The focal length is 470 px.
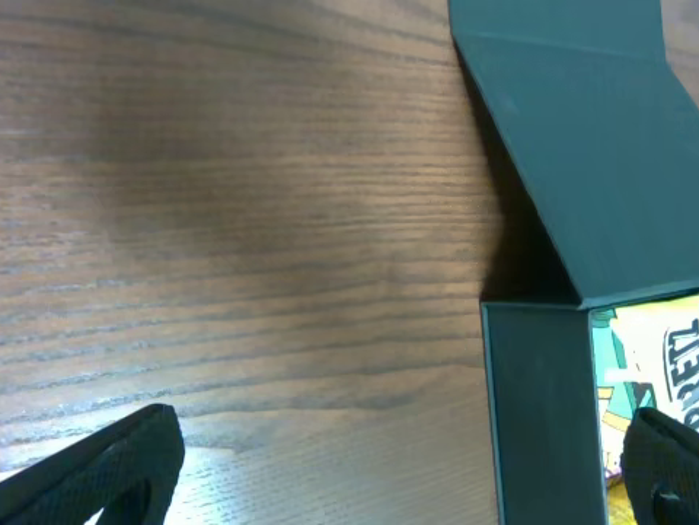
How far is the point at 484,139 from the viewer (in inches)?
11.28

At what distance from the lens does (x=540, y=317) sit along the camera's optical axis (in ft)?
0.776

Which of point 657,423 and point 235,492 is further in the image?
point 235,492

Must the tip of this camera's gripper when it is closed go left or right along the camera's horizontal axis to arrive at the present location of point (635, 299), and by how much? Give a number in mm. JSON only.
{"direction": "right", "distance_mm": 129}

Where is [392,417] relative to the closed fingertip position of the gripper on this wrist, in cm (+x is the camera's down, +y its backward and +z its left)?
(5.2, -16.5, -1.5)

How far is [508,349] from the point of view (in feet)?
0.866

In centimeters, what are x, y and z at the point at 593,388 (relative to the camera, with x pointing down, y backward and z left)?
(5.8, -20.8, -11.3)

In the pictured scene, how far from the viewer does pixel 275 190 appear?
0.795ft

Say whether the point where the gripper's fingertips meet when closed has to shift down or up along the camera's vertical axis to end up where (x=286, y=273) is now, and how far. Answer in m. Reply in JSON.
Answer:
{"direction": "up", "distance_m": 0.028}

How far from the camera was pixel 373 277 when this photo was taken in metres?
0.259

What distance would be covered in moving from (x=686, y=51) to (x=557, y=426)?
0.332m

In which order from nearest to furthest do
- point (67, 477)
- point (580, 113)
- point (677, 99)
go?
point (67, 477) < point (580, 113) < point (677, 99)

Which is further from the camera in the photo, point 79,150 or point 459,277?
point 459,277

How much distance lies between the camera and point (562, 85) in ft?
0.926

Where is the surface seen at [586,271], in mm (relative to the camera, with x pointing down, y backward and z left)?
(4, -213, -112)

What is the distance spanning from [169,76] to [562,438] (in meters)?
0.259

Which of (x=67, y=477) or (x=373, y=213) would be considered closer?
(x=67, y=477)

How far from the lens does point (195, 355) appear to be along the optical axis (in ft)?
0.748

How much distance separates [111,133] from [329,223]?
10.6 centimetres

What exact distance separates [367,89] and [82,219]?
0.153 meters

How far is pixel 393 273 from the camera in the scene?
263 mm

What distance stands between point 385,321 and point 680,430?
0.621ft

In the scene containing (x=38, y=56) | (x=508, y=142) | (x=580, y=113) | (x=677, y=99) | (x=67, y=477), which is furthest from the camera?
(x=677, y=99)

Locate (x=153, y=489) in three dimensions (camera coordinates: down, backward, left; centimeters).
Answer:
(4.2, -9.1, 3.6)

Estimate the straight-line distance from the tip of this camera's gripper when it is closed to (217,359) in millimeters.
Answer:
154

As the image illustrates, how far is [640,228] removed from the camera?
9.37 inches

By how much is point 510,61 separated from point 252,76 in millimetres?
154
